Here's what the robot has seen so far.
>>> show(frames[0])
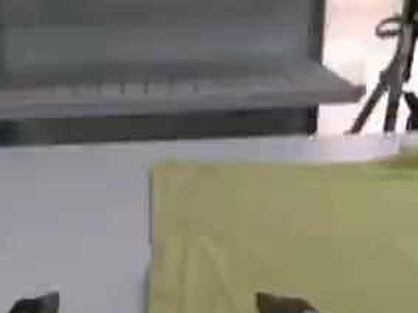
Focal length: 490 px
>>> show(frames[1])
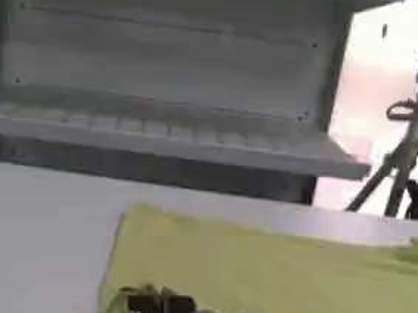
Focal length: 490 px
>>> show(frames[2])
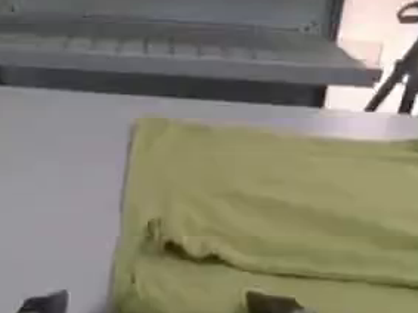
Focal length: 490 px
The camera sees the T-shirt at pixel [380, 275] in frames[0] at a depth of 37.2 centimetres.
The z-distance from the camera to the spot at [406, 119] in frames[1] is 135.4 centimetres.
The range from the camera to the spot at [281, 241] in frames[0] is 41.1 centimetres.
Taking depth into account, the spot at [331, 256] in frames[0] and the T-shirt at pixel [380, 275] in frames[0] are 3.7 centimetres apart.
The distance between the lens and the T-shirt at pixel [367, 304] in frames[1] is 38.1 centimetres.
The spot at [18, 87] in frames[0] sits 118.2 centimetres from the camera.
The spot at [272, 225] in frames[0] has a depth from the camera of 43.7 centimetres.
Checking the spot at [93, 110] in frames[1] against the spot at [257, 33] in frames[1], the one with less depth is the spot at [93, 110] in frames[1].
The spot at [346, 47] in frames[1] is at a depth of 137.7 centimetres.
